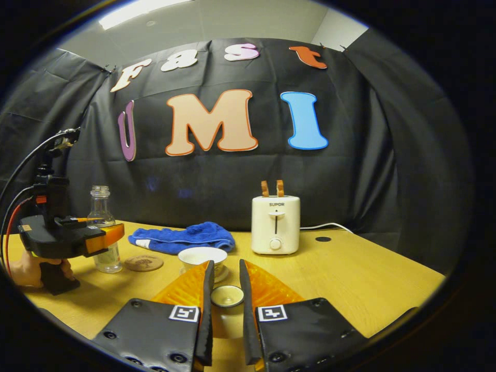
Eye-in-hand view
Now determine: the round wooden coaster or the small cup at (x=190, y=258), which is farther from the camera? the round wooden coaster
